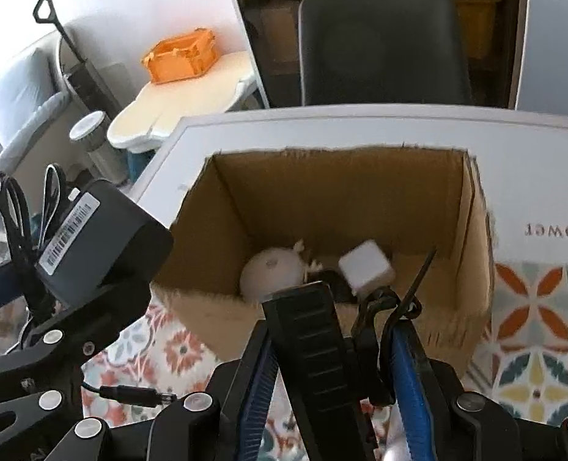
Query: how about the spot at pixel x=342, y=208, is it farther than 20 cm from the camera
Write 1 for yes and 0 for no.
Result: 1
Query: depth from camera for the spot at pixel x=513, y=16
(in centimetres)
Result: Approx. 80.2 cm.
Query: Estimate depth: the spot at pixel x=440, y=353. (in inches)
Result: Approx. 8.9 in.
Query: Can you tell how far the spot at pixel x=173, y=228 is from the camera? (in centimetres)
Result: Approx. 29.2 cm.
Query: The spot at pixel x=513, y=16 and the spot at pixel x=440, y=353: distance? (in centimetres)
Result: Approx. 105.8 cm.
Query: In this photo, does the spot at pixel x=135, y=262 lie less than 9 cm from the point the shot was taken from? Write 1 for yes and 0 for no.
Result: 0
